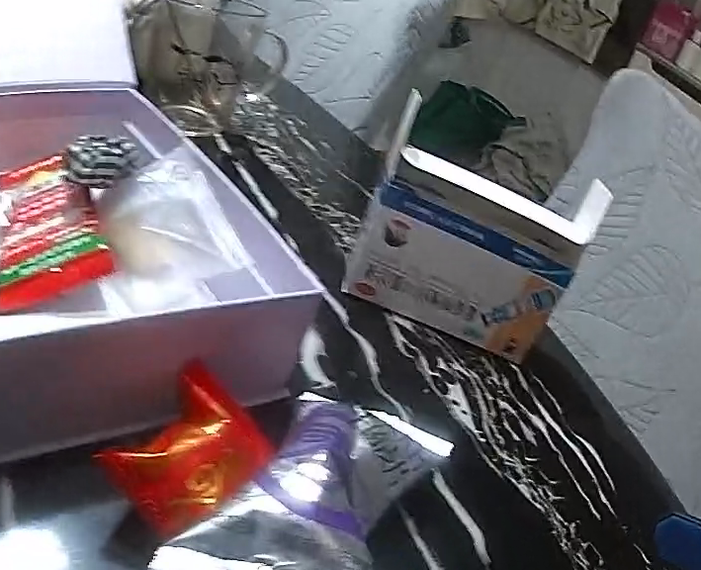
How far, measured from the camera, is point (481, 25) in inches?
86.47

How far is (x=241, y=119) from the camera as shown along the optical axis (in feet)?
1.758

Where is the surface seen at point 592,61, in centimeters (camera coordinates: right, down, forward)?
(109.3, -101.4, 241.5)

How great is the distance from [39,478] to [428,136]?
6.989 ft

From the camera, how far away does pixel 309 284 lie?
0.239 meters

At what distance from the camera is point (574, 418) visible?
0.345 meters

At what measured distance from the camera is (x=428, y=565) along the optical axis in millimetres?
219

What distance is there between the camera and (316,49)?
73.9 cm

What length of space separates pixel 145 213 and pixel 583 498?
0.858 ft

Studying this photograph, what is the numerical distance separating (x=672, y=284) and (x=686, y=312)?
1.26 inches

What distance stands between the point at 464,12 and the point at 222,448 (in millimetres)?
2192

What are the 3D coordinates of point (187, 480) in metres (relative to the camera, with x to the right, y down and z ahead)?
(-0.049, 0.059, 0.174)

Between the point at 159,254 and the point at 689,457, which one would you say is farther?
the point at 689,457

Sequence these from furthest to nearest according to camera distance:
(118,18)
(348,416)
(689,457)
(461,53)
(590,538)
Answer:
(461,53), (689,457), (118,18), (590,538), (348,416)

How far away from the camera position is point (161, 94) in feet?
1.448

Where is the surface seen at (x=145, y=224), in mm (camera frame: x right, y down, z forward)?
(-93, -30, 271)

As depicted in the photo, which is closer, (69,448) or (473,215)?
(69,448)

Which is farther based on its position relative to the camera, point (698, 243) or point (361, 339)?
point (698, 243)

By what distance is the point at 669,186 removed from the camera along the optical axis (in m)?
0.599

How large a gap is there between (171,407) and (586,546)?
207mm

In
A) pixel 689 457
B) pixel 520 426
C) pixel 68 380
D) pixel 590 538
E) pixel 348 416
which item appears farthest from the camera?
pixel 689 457

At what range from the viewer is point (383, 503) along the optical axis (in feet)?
0.674

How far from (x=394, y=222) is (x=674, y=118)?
481 mm
